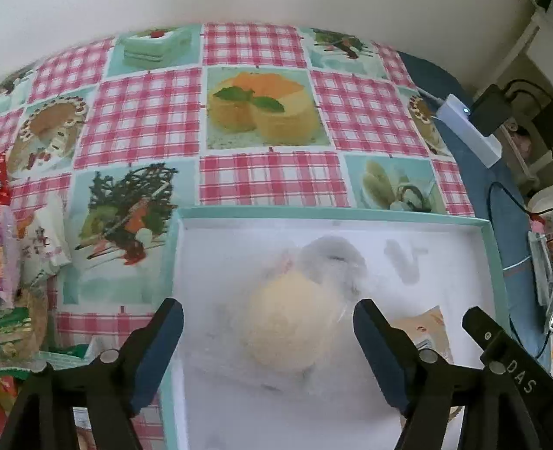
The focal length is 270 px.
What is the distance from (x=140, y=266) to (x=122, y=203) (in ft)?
0.18

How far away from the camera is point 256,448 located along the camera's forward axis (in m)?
0.13

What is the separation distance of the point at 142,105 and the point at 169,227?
15.7 centimetres

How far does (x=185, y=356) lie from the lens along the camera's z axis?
15.3 cm

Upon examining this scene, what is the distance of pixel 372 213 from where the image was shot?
19.1 centimetres

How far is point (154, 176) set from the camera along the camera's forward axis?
20.0 centimetres

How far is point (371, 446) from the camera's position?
0.14m

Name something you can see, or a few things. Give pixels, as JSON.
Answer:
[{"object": "shallow white box", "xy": [497, 264]}]

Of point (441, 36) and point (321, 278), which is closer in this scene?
point (321, 278)

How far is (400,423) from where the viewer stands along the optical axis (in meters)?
0.15

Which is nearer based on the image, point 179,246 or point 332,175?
point 179,246

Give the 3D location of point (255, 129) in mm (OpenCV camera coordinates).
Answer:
(-19, -87, 233)

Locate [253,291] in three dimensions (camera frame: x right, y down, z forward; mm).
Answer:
(-15, 45, 177)

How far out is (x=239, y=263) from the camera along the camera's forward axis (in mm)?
183

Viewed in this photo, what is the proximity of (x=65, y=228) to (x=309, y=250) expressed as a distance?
0.20 m

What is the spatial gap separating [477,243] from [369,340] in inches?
8.62

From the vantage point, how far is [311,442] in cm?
14.1

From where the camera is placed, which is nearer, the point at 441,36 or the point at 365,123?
the point at 365,123
